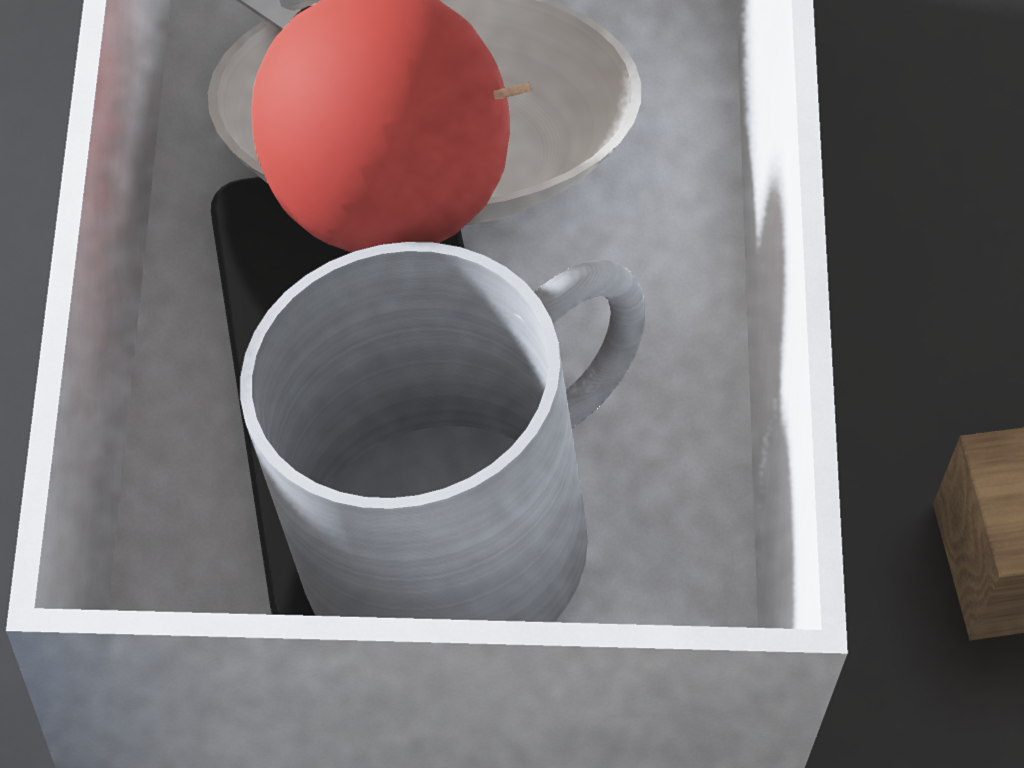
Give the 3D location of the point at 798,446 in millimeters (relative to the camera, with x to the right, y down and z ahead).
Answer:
(74, 16, 653)

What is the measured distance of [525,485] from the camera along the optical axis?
0.64 meters

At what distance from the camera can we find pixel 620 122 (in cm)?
76.4

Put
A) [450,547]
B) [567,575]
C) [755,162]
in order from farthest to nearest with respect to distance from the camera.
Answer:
[755,162], [567,575], [450,547]

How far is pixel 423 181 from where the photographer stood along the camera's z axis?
664mm

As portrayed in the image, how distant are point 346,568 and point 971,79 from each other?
300 mm

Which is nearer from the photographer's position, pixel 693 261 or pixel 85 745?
pixel 85 745

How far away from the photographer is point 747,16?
0.81 metres

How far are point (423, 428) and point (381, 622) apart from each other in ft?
0.49

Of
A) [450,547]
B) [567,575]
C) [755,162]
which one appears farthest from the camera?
[755,162]

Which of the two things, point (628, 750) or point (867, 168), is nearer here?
point (628, 750)

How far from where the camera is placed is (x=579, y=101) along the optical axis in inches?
31.34

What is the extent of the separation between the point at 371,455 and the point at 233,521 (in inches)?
1.79

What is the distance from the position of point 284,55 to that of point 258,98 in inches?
0.57

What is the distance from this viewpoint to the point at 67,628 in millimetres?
597

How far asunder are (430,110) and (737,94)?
0.623 ft

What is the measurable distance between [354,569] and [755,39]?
23.0 centimetres

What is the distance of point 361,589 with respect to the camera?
2.185ft

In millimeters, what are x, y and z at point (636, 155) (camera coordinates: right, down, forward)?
(40, -74, 809)

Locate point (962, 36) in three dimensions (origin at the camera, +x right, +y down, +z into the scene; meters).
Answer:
(0.150, -0.116, 0.840)

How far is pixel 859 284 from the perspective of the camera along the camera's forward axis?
79.2 centimetres

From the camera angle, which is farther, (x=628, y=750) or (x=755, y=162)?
(x=755, y=162)

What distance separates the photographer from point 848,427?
767mm
